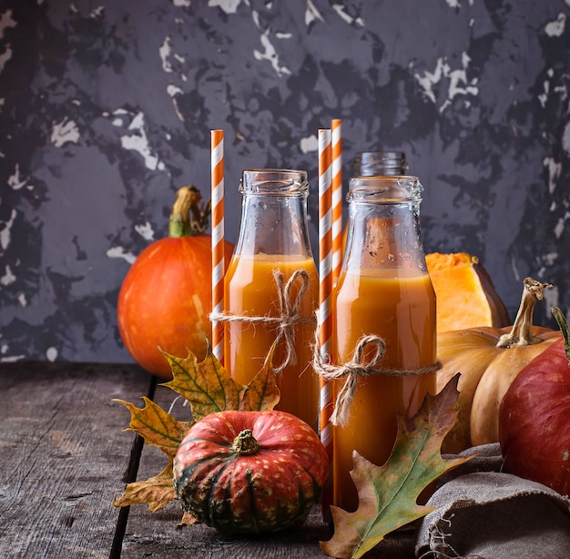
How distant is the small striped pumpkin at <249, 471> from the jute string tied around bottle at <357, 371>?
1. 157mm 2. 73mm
2
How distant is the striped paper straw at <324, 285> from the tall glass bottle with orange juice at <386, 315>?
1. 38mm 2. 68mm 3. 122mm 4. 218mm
1
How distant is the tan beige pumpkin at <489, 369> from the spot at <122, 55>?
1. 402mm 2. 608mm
1
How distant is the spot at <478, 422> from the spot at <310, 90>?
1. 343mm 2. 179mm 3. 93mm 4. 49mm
1
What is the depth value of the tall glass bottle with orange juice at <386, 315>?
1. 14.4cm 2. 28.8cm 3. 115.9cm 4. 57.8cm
4
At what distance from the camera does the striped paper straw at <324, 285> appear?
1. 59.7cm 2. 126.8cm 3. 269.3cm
1
